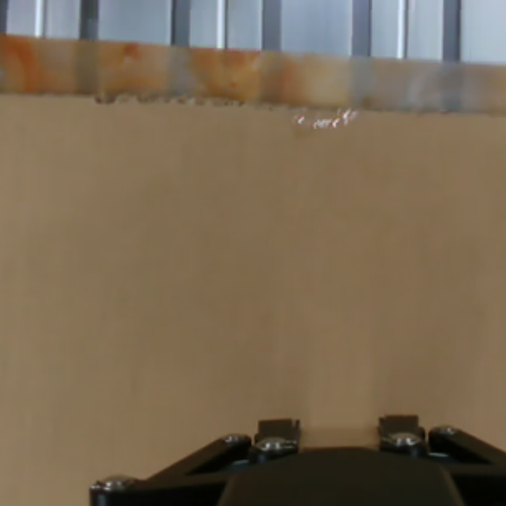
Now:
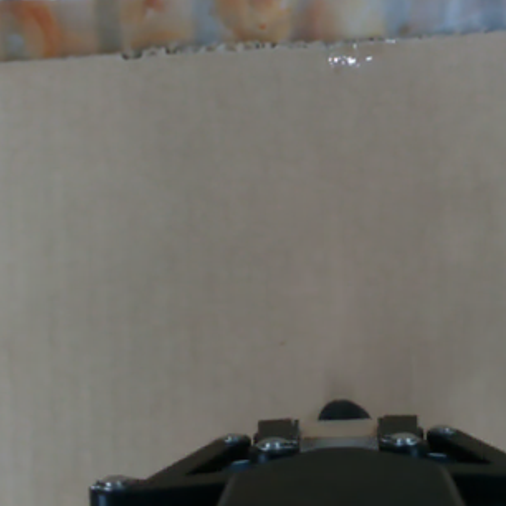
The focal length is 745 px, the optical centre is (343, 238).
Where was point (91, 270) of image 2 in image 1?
[44, 301]
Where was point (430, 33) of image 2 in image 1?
[392, 108]
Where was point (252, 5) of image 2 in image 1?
[225, 64]
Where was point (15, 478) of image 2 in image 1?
out of view
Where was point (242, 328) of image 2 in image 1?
[181, 371]
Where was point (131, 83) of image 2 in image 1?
[102, 126]
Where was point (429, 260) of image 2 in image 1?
[366, 324]
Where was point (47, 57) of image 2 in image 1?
[25, 92]
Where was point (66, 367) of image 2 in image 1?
[10, 391]
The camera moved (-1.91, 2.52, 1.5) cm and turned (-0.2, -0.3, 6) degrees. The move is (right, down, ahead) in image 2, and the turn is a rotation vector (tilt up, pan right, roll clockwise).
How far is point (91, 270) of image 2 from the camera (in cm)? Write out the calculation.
Match in image 1: (44, 301)
Lens distortion: small
With the camera's turn undone = (44, 301) rotated by (0.2, 0.3, -6) degrees = (57, 329)
Parallax in y = 329 - 270 = 59 px
Pixels from centre = 329 - 238 = 91 px
Depth = (focal length * move down - pixels from centre * move ahead) / parallax = (745 * 2.52 - 91 * 1.5) / 59 = (1877.4 - 136.5) / 59 = 1740.9 / 59 = 29.5 cm
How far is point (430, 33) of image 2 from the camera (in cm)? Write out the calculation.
Match in image 1: (392, 108)
Lens distortion: small
With the camera's turn undone = (392, 108) rotated by (0.2, 0.3, -6) degrees = (382, 101)
Parallax in y = 101 - 33 = 68 px
Pixels from centre = 101 - 238 = -137 px
Depth = (focal length * move down - pixels from centre * move ahead) / parallax = (745 * 2.52 - (-137) * 1.5) / 68 = (1877.4 - (-205.5)) / 68 = 2082.9 / 68 = 30.6 cm
